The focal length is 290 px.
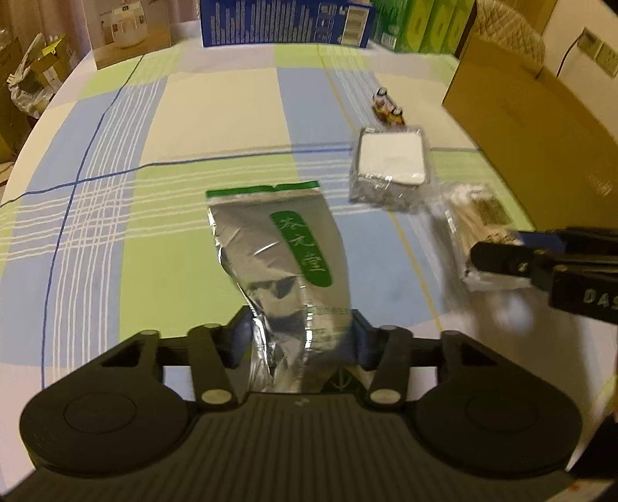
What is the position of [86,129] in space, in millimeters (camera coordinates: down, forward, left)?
(-136, 250, 254)

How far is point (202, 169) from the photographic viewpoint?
237 mm

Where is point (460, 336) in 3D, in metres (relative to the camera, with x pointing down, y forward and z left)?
(0.032, 0.087, -0.056)

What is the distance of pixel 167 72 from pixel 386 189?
335mm

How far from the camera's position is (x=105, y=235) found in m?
0.19

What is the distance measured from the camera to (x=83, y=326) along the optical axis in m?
0.15

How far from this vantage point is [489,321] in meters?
0.19

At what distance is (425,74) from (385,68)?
0.08m

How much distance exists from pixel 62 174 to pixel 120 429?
0.967 ft

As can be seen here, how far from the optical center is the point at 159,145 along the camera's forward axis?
24.7 cm

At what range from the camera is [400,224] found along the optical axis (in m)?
0.23

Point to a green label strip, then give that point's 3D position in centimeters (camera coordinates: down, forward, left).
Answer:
[301, 248], at (0.2, 14.8, 0.0)

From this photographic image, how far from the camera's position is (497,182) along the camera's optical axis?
286 millimetres

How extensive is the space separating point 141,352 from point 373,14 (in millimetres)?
533

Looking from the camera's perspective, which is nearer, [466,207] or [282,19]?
[466,207]

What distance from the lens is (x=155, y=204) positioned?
213mm

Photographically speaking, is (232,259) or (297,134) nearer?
(232,259)

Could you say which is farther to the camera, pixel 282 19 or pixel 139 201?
pixel 282 19
